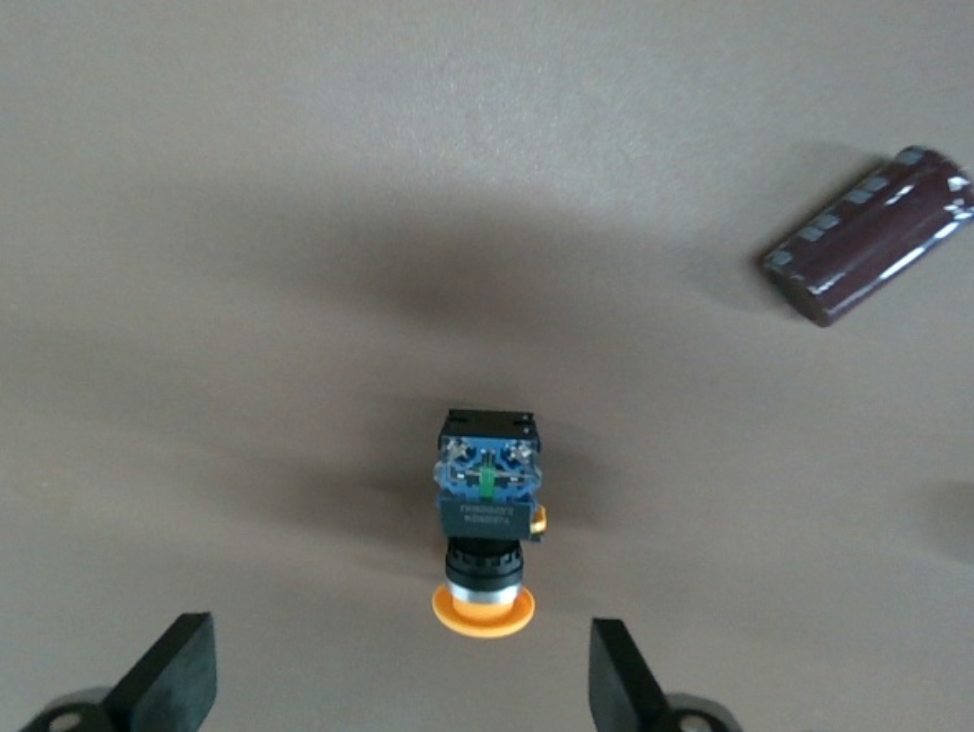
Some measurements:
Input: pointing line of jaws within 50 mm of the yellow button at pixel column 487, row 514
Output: yes
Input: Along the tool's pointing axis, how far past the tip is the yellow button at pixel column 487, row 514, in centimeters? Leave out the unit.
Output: 6.0
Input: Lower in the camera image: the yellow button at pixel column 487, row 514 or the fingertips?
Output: the fingertips
